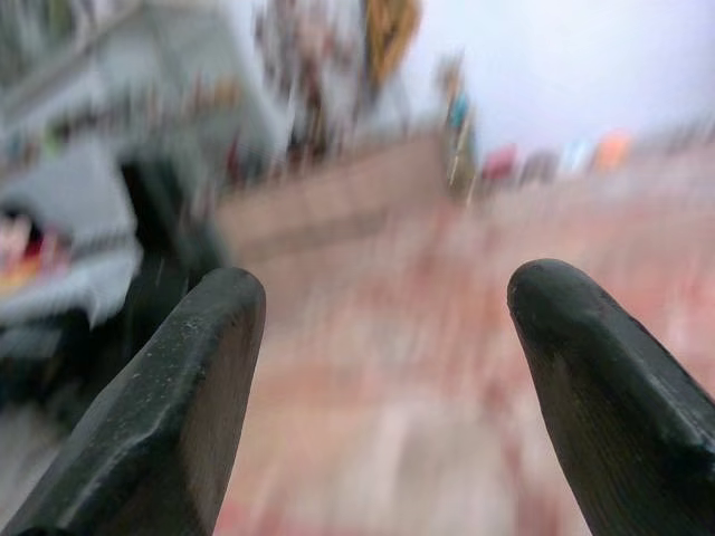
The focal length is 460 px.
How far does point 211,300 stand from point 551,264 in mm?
70

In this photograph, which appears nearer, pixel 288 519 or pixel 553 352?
pixel 553 352

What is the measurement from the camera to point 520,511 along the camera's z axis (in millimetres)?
194

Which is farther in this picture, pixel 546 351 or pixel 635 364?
pixel 546 351

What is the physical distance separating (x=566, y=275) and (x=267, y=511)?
0.738ft

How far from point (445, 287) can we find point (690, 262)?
7.88 inches

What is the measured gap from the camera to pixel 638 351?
0.213 ft

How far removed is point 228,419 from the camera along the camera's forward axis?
0.074m

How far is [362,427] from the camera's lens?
287 millimetres

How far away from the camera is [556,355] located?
0.080m

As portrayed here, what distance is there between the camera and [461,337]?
1.148 feet

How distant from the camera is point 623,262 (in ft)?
1.201

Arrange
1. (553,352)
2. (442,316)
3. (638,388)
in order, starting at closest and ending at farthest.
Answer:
(638,388)
(553,352)
(442,316)

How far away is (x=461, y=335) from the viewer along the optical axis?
351 mm

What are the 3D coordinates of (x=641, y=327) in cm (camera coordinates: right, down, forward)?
(4.6, 1.0, 7.2)

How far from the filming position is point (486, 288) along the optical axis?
0.410 metres

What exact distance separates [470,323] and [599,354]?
11.94 inches

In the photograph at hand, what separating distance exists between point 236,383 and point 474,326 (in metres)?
0.302

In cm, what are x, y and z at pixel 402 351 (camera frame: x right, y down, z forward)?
(3.5, 6.9, 35.9)

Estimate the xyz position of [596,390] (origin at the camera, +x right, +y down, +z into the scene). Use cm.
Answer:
(3.6, 1.9, 6.8)

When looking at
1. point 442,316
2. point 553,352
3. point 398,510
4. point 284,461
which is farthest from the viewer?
point 442,316

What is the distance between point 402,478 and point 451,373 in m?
0.093

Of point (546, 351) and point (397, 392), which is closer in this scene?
point (546, 351)
